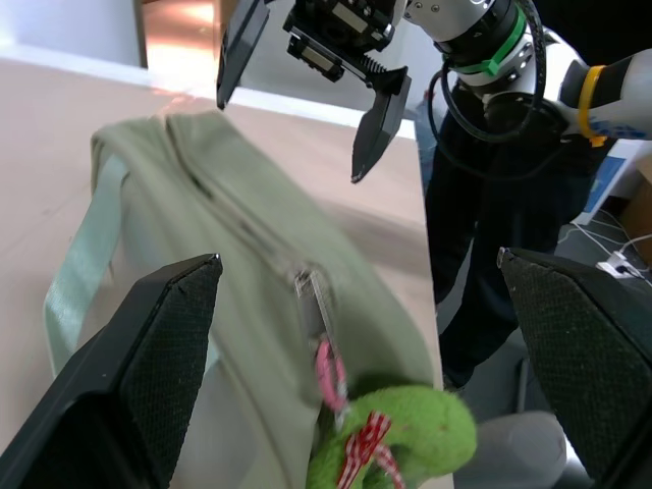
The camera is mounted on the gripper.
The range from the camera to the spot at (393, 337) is 6.3 inches.
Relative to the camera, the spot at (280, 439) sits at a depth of 5.2 inches.
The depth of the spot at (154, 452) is 2.5 inches.
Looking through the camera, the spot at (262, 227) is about 7.1 inches away.
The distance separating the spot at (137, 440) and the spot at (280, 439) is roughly 3.2 inches.
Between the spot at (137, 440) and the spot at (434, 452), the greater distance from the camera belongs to the spot at (434, 452).
